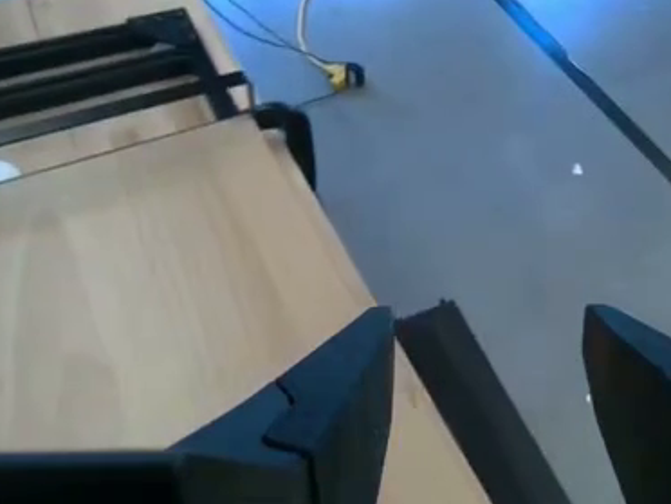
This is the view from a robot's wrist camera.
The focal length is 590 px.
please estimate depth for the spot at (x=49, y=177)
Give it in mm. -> Approximately 351 mm.
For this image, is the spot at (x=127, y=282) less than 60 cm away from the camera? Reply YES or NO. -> YES
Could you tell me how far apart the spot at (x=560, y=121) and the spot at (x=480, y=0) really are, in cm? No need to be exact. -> approx 66 cm
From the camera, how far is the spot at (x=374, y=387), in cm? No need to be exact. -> 9 cm from the camera.
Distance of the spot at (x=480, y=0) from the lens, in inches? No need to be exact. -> 85 in from the camera.
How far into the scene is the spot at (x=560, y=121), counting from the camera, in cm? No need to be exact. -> I'd estimate 181 cm.
